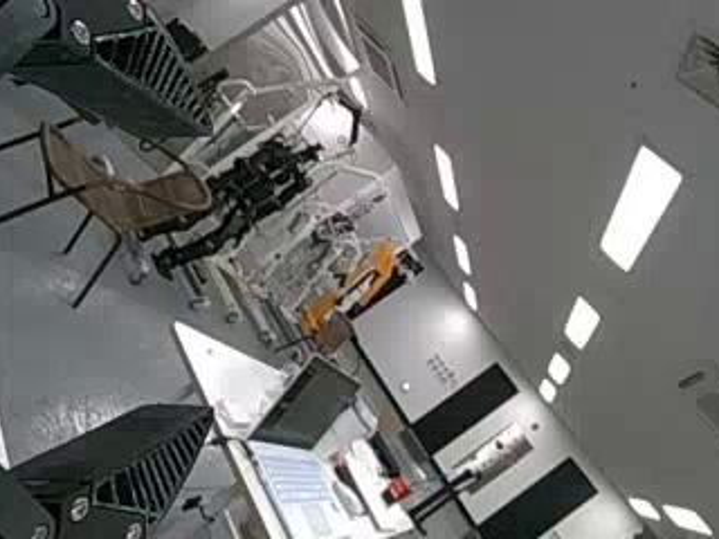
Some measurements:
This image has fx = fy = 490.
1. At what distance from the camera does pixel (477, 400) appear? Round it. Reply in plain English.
Depth: 841 centimeters.
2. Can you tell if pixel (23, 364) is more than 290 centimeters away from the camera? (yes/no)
no
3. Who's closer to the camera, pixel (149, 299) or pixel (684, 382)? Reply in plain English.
Pixel (149, 299) is nearer.
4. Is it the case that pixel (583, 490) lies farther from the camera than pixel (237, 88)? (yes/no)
yes
